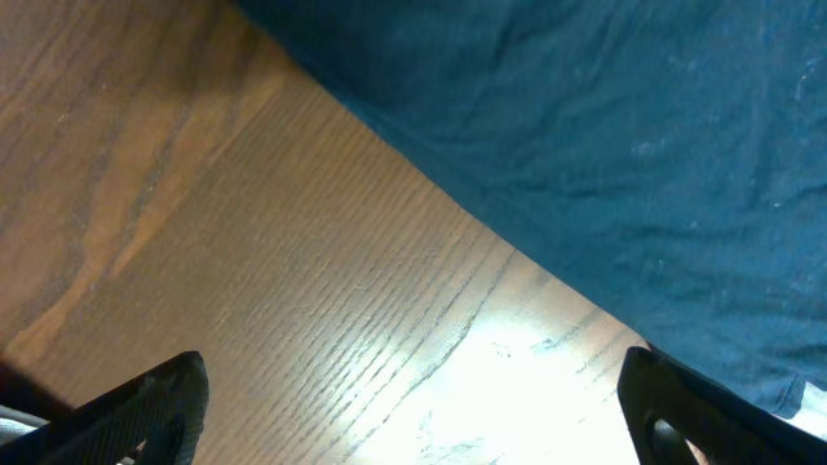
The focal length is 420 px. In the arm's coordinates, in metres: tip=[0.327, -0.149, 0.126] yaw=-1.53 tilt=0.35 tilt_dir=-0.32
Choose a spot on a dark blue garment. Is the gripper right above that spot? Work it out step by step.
Dark blue garment: pixel (610, 120)
Spot straight below the gripper: (379, 269)
Error right in the picture ≈ 0.115 m
Error up in the picture ≈ 0.078 m
Picture right, in the arm's axes = (cos(yaw), sin(yaw)) = (cos(-1.53), sin(-1.53)) = (0.041, -0.999)
Picture up, in the arm's axes = (-sin(yaw), cos(yaw)) = (0.999, 0.041)
Move = error right × picture right + error up × picture up = 0.115 × (0.041, -0.999) + 0.078 × (0.999, 0.041) = (0.083, -0.112) m
Target = tip + move = (0.327, -0.149) + (0.083, -0.112) = (0.410, -0.261) m
Distance to move = √(0.083² + (-0.112)²) = 0.139 m
Lined up (within 0.02 m)? 0.139 ≥ 0.02, so no
